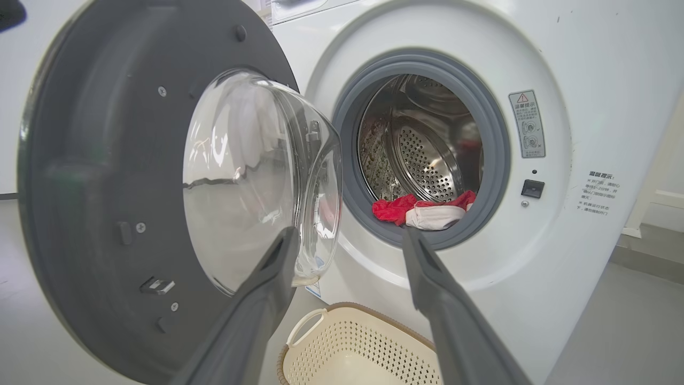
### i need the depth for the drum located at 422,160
80.3 centimeters

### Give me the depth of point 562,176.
29.8 centimeters

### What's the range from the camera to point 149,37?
18.2 centimeters

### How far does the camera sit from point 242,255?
25.7 centimeters

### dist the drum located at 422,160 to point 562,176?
51.1 centimeters

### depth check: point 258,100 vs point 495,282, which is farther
point 495,282

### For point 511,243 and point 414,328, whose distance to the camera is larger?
point 414,328

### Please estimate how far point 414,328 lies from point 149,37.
59.0 centimeters

